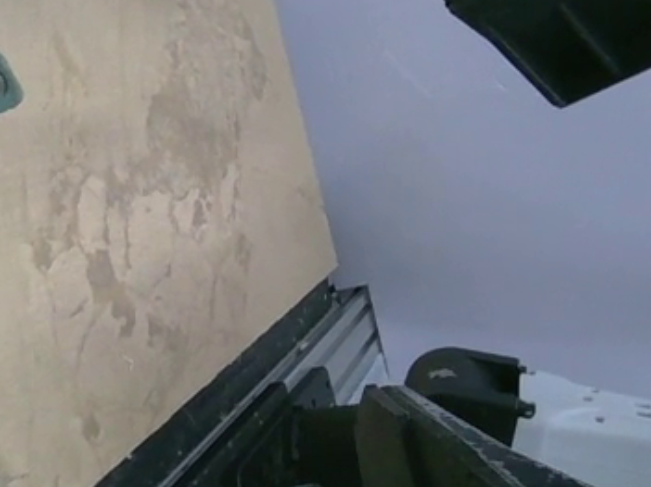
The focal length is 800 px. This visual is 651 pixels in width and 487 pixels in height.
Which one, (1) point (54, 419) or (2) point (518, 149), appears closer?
(1) point (54, 419)

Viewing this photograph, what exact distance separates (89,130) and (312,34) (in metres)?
0.424

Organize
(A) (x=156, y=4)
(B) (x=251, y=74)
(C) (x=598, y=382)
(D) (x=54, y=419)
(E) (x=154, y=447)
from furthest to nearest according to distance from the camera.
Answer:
(C) (x=598, y=382), (B) (x=251, y=74), (A) (x=156, y=4), (E) (x=154, y=447), (D) (x=54, y=419)

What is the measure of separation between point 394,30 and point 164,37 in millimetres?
316

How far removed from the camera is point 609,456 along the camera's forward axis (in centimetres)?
46.9

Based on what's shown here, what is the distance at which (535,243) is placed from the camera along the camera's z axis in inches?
30.38

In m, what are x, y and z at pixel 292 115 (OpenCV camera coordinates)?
(-0.033, -0.114, 0.728)

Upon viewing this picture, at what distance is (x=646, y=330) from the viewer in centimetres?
76.1

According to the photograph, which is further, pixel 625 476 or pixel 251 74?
pixel 251 74

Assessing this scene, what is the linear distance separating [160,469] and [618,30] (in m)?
0.281

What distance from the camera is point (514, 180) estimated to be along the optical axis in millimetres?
765

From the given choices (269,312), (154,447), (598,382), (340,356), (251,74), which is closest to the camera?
(154,447)

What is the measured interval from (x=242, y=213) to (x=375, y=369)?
0.290 meters

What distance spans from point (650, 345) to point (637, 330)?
0.65 inches

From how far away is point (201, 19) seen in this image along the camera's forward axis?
0.565 metres

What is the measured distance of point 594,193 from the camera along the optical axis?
750 mm

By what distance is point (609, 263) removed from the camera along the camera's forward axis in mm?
759

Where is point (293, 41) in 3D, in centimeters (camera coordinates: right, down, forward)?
(-3.3, -19.4, 78.3)

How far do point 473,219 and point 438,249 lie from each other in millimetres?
43

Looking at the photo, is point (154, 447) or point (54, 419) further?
point (154, 447)

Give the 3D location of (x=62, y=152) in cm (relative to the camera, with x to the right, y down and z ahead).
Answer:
(-12.5, -4.4, 36.7)

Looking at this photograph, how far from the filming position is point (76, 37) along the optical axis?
0.400 metres

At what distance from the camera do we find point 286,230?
65.6cm
